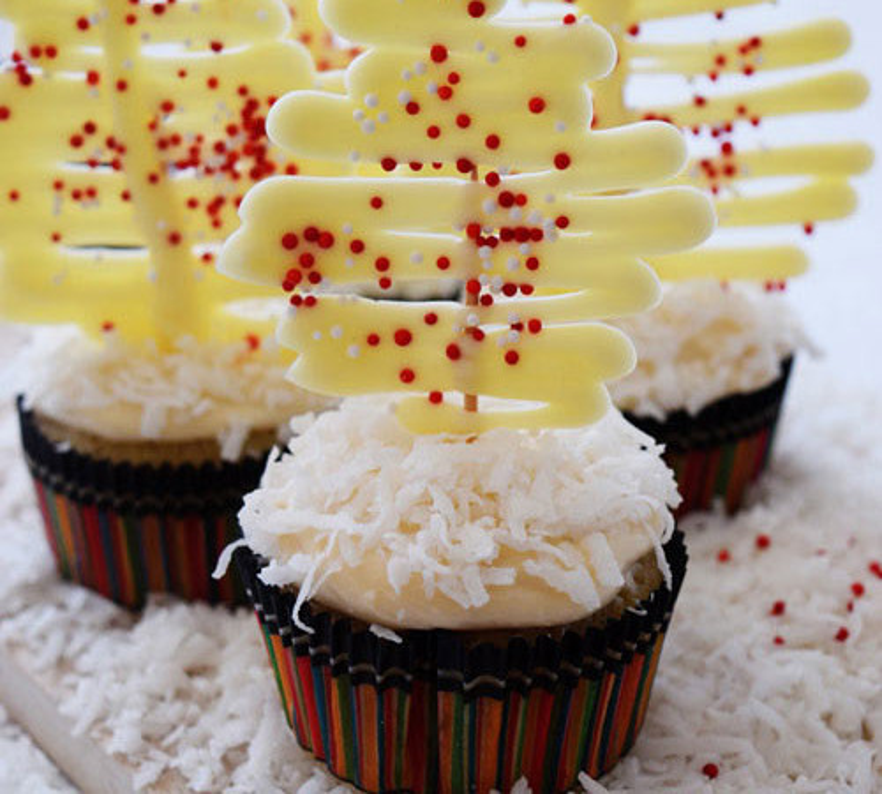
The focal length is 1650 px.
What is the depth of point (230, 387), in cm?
34.5
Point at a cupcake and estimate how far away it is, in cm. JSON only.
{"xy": [149, 456], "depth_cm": 34.3}
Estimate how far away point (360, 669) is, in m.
0.287
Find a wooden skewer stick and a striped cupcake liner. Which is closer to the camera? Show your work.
Wooden skewer stick: at (471, 300), depth ≈ 29.3 cm
Striped cupcake liner: at (138, 521), depth ≈ 34.8 cm
Depths: 29.3 < 34.8
Answer: wooden skewer stick
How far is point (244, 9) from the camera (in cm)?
33.1
